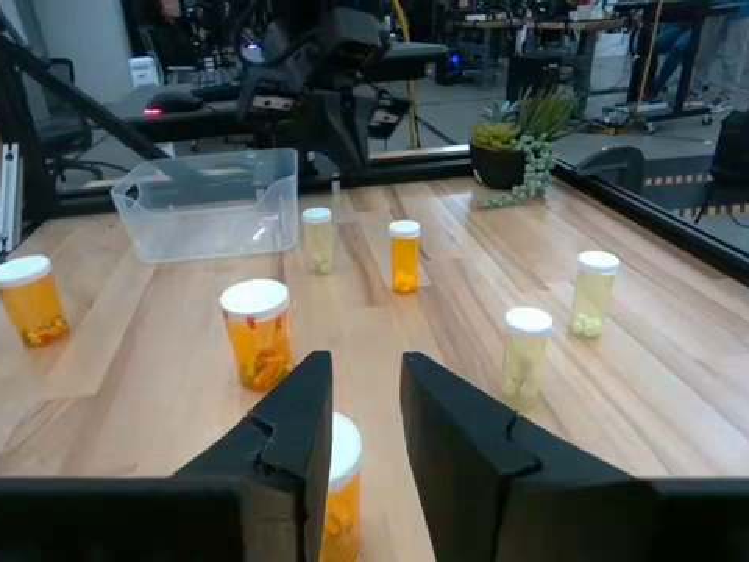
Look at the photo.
Could you work out how far sideways the hand must move to line up with the white cap seen at (21, 270)?
Options: 254 millimetres to the left | 254 millimetres to the right
254 millimetres to the left
Going 160 millimetres along the direction the fingers point: short of the white cap seen at (21, 270) still?
Options: No | Yes
Yes
